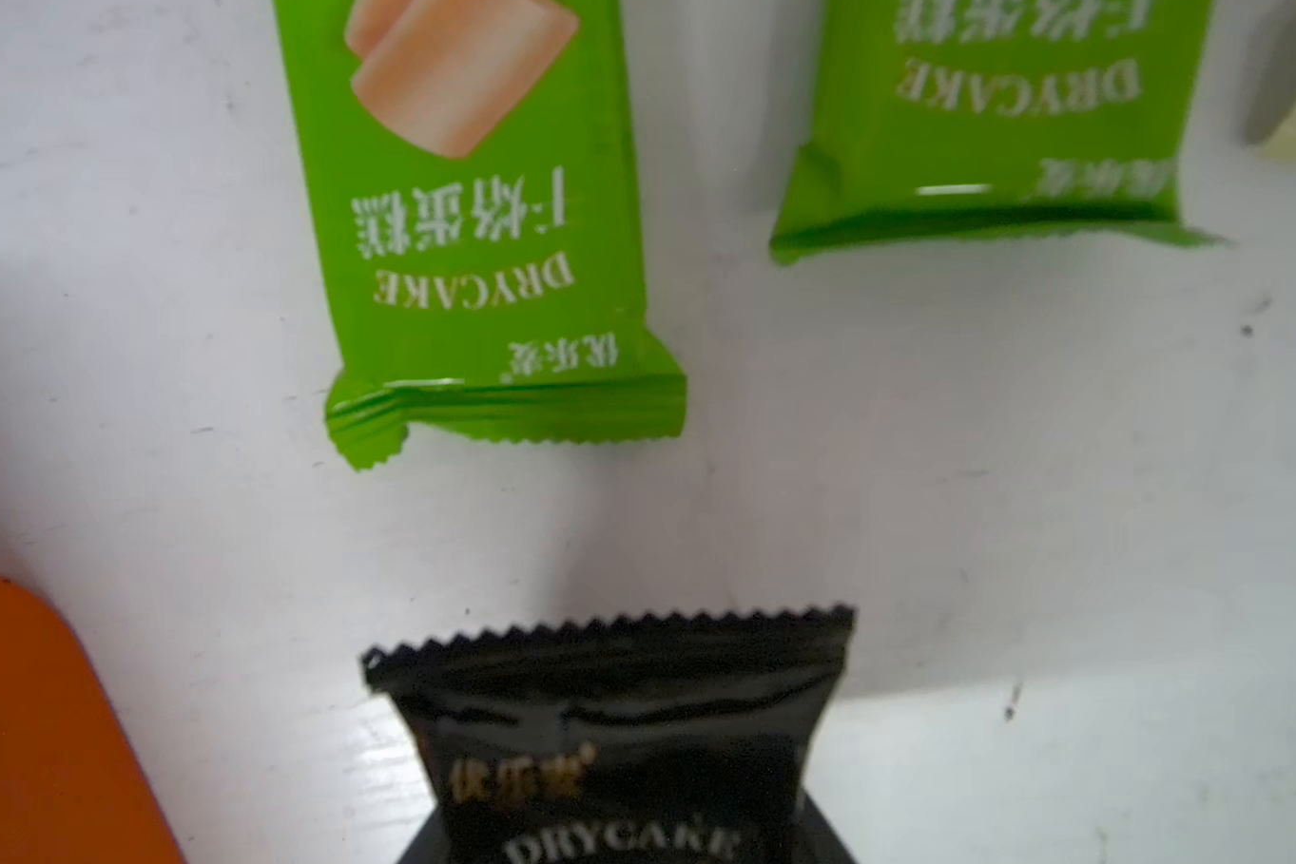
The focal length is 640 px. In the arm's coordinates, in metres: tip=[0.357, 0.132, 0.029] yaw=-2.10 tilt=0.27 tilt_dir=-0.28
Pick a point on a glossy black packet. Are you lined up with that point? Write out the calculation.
Glossy black packet: at (621, 801)
Going straight down, the gripper lands at: (619, 813)
Gap right in the picture ≈ 0.002 m
Gap up in the picture ≈ 0.021 m
Picture right, in the arm's axes = (cos(yaw), sin(yaw)) = (cos(-2.10), sin(-2.10)) = (-0.505, -0.863)
Picture up, in the arm's axes = (-sin(yaw), cos(yaw)) = (0.863, -0.505)
Move = gap right × picture right + gap up × picture up = 0.002 × (-0.505, -0.863) + 0.021 × (0.863, -0.505) = (0.017, -0.012) m
Target = tip + move = (0.357, 0.132) + (0.017, -0.012) = (0.374, 0.120) m
Length of the move = √(0.017² + (-0.012)²) = 0.021 m
Lined up (within 0.02 m)? 0.021 ≥ 0.02, so no
